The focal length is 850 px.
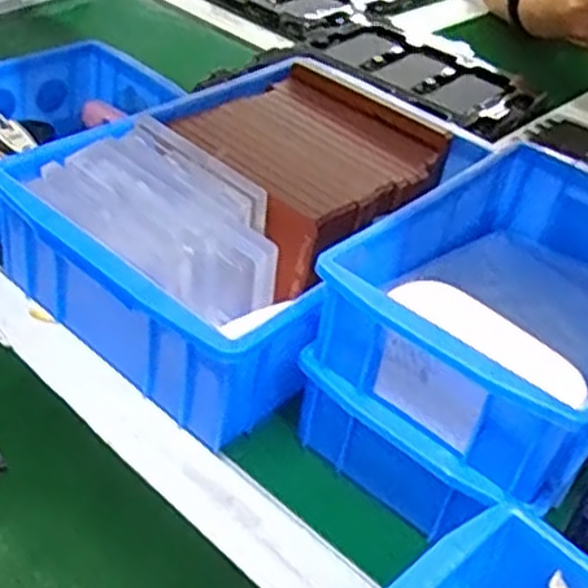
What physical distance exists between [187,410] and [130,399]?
0.04 meters

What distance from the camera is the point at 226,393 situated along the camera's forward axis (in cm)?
42.9

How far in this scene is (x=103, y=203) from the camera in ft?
1.59

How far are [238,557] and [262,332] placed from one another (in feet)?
0.35

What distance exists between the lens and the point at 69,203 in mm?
497

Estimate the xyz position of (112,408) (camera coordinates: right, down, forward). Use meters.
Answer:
(-0.100, 0.062, 0.458)

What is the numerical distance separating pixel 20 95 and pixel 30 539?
394 millimetres

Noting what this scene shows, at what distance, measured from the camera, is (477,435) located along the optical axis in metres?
0.37

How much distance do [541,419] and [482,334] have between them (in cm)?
9.1

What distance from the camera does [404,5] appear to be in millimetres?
1021

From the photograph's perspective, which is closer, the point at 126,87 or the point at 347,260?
the point at 347,260

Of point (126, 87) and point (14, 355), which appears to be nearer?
point (14, 355)

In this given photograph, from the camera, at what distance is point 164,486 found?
42.7 centimetres

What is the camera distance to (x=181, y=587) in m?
0.39

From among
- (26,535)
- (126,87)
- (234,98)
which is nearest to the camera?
(26,535)

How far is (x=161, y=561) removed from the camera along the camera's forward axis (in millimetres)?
396

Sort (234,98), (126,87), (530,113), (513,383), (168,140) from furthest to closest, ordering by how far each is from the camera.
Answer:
(530,113), (126,87), (234,98), (168,140), (513,383)

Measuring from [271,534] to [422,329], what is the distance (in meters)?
0.12

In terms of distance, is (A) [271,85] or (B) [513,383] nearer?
(B) [513,383]

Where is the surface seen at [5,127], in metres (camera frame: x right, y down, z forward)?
(-0.217, -0.125, 0.620)

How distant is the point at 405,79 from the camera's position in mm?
829

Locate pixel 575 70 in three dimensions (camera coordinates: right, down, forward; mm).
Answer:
(325, -260, 1018)

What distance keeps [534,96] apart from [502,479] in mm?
554
